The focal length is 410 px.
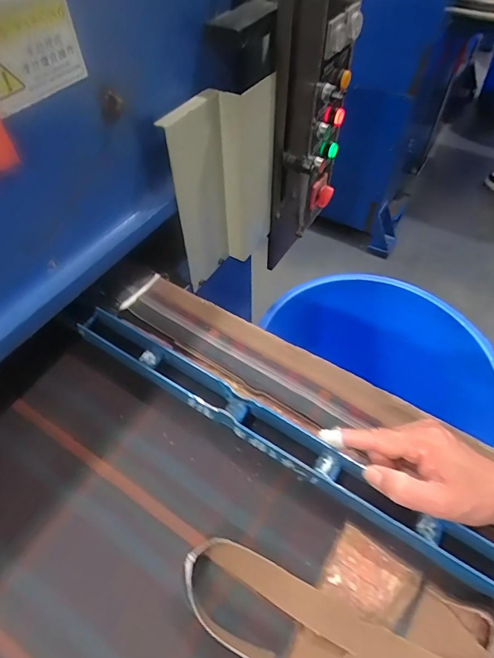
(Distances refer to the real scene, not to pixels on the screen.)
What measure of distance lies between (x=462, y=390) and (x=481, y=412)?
0.068 metres

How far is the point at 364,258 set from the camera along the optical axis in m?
1.889

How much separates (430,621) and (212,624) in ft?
0.573

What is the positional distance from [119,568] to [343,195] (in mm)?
1589

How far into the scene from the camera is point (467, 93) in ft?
6.836

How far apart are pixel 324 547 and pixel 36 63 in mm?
462

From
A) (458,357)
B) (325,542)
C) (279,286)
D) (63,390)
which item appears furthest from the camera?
(279,286)

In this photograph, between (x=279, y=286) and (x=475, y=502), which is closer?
(x=475, y=502)

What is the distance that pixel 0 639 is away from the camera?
1.083ft

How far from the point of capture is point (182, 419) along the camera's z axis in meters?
0.433

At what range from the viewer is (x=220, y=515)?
0.385m

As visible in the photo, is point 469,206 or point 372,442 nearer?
point 372,442

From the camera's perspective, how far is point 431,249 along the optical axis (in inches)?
74.51

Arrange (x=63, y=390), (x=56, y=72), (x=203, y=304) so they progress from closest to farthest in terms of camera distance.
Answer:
1. (x=56, y=72)
2. (x=63, y=390)
3. (x=203, y=304)

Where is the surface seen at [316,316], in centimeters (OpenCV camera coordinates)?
(19.7, -4.2, 116.8)

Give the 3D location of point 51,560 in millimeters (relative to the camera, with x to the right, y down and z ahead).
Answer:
(-165, 194, 357)

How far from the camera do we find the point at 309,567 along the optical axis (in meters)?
0.366

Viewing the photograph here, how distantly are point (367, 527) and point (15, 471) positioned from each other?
334 millimetres

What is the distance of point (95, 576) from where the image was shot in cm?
35.4

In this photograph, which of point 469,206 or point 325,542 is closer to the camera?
point 325,542

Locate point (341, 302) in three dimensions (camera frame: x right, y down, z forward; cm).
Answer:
(25.6, -7.8, 111.7)

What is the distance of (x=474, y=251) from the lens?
1.883m

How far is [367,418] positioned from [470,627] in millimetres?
175
